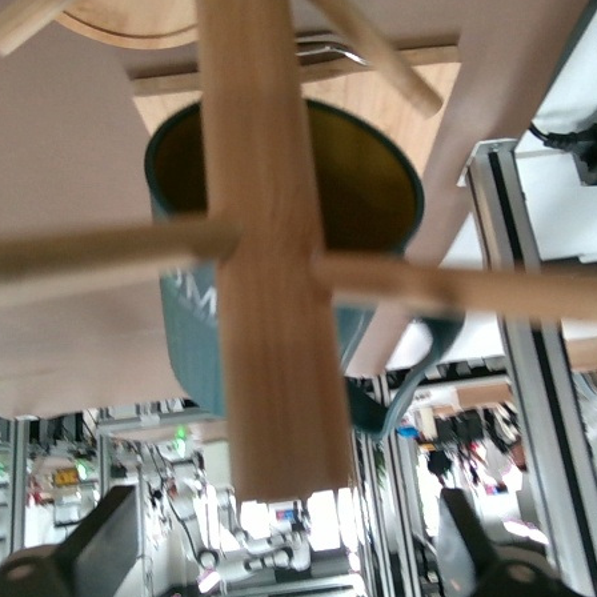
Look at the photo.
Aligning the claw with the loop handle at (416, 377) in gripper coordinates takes 0.045 m to the right and 0.040 m up.
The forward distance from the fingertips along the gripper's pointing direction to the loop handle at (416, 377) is 0.025 m.
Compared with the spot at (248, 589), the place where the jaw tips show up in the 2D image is higher.
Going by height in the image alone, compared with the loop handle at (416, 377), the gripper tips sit lower.
